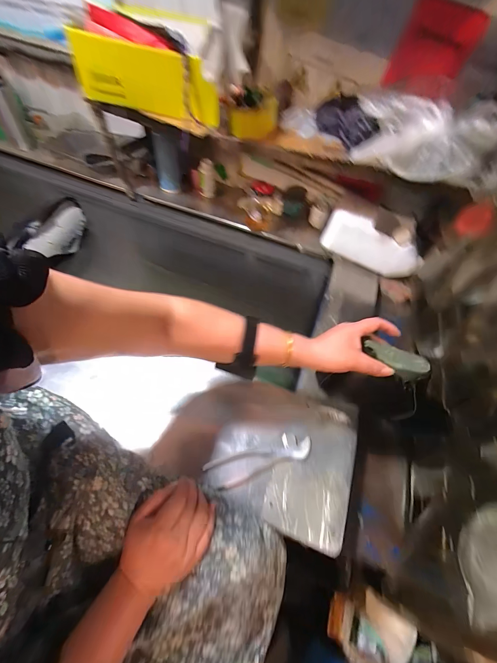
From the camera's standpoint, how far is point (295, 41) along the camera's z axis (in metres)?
0.632

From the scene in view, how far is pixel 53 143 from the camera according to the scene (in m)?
0.950

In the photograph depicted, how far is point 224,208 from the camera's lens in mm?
920

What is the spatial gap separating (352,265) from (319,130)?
0.367 m

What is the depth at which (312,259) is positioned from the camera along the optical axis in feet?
2.795

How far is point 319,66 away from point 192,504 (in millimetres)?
978

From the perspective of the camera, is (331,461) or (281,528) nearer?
(281,528)

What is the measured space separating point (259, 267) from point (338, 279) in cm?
25.3

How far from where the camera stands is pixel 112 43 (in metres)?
0.543

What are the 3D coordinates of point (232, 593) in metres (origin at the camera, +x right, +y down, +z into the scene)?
(-0.021, 0.341, 0.357)

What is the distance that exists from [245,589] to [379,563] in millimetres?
244

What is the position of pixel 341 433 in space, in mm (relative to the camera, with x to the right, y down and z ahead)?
(175, 193, 519)

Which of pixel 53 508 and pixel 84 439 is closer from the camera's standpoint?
pixel 53 508

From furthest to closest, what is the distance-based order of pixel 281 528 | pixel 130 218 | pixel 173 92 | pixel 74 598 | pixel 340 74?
pixel 130 218
pixel 340 74
pixel 173 92
pixel 281 528
pixel 74 598

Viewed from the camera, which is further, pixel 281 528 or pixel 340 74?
pixel 340 74

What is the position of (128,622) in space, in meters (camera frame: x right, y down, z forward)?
(-0.137, 0.332, 0.314)

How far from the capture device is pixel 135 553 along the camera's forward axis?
0.324m

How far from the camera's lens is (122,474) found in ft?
1.258

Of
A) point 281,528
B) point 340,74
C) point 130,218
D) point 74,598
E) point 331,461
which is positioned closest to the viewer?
point 74,598

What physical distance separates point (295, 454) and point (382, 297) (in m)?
0.572

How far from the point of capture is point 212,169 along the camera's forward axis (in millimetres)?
900

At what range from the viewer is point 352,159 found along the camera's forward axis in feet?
1.900

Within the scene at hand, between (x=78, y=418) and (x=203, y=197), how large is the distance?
804 millimetres
